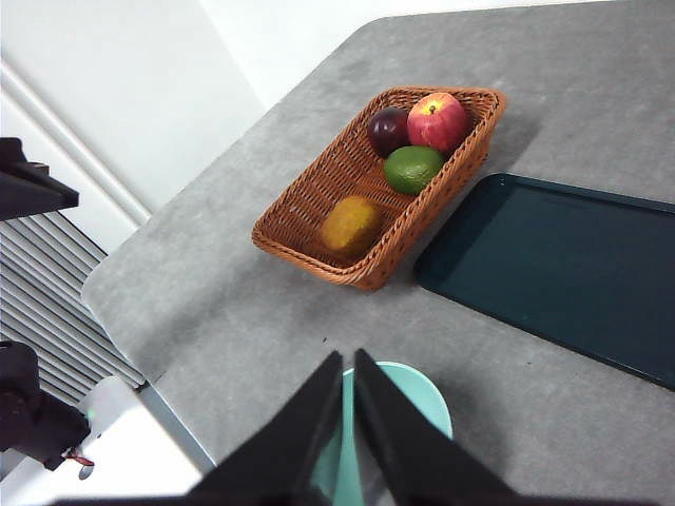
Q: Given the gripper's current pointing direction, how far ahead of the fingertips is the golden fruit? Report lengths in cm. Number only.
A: 36.9
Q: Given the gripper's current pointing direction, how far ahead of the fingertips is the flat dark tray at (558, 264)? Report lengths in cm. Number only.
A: 28.7
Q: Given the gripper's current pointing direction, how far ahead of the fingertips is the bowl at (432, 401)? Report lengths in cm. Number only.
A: 17.5
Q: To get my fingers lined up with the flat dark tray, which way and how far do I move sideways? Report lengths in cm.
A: right 18.9
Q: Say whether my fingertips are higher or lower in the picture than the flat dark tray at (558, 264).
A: lower
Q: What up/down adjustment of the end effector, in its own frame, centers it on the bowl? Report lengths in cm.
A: down 15.1
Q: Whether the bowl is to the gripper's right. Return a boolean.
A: true
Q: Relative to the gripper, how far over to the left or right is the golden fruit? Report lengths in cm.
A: right 0.7
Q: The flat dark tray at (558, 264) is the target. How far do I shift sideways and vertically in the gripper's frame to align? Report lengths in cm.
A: right 18.9, then down 9.2
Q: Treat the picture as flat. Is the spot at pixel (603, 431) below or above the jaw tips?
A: below
